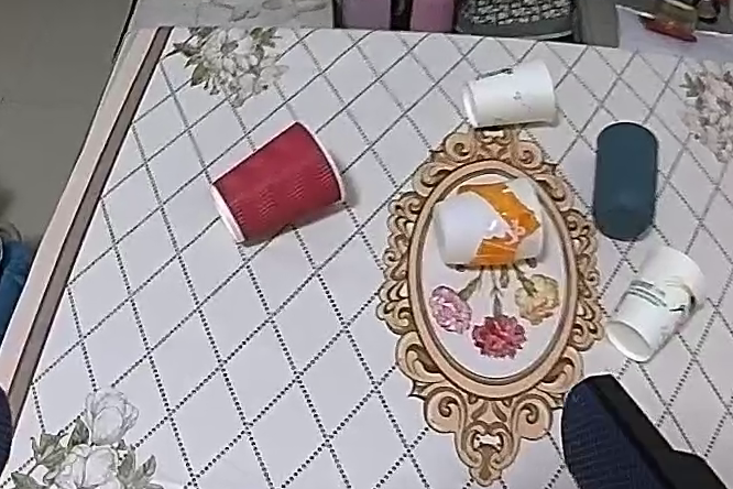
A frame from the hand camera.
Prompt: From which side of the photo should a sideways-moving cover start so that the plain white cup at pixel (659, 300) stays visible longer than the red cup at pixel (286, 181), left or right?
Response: Left.

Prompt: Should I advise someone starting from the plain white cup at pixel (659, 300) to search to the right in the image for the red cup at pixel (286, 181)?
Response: No.

